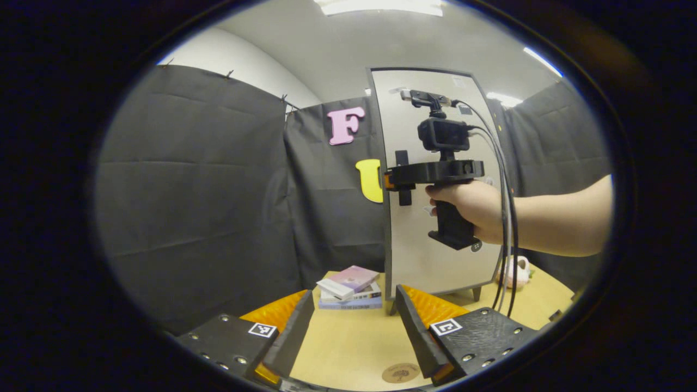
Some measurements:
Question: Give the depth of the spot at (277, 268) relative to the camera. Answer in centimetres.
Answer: Maybe 105.7 centimetres.

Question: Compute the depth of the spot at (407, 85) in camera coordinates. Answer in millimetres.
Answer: Around 414 millimetres.

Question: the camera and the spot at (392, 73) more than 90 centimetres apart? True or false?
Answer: false

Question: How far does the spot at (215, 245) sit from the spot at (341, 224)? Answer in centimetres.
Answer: Somewhere around 83.4 centimetres.

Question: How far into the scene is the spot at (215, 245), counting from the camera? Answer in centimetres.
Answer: Close to 67.3 centimetres.

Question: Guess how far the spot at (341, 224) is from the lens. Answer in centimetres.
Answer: 120.7 centimetres or so.

